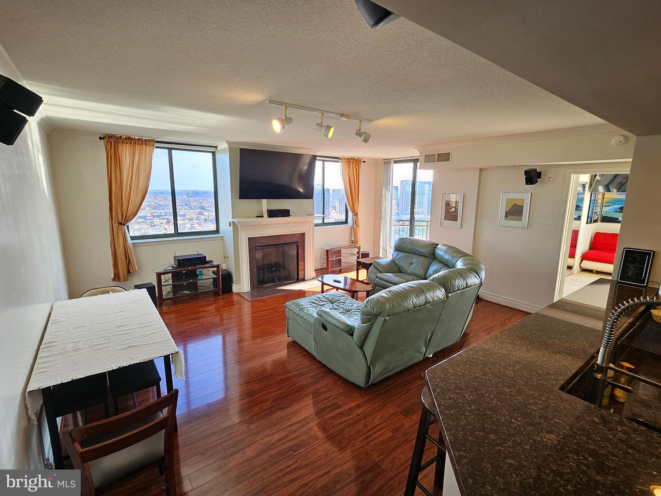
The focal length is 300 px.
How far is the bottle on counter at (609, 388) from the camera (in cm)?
127.0
